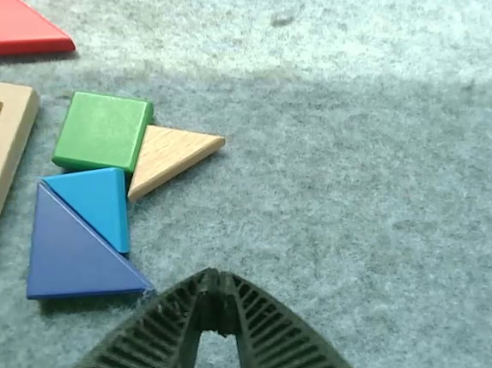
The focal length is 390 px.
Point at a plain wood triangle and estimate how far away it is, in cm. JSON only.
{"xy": [169, 150], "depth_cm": 16.5}
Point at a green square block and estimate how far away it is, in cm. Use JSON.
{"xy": [105, 126], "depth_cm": 16.7}
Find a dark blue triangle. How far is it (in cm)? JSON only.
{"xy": [72, 262], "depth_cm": 14.8}
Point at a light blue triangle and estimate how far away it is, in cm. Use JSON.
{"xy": [94, 193], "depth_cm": 15.5}
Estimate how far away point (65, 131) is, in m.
0.166
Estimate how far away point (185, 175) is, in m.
0.172
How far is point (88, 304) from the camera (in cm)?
15.3
